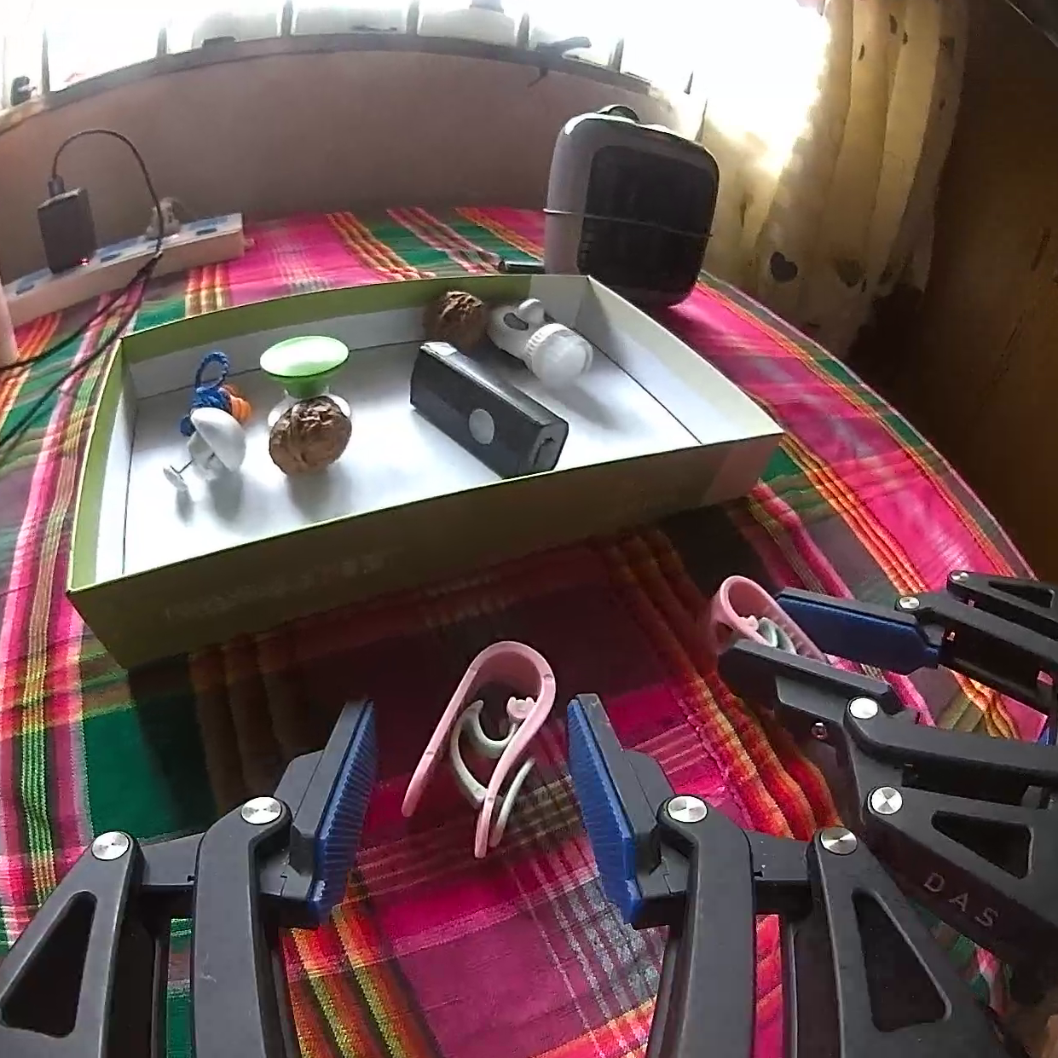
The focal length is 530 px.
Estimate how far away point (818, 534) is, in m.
0.194
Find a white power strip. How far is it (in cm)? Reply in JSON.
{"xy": [208, 239], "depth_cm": 30.6}
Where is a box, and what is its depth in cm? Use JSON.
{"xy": [165, 575], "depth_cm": 10.6}
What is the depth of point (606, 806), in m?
0.081
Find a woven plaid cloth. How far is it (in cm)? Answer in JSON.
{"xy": [469, 1009], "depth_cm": 8.6}
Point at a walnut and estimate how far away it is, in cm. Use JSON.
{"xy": [312, 432], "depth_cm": 15.9}
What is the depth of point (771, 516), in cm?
19.6
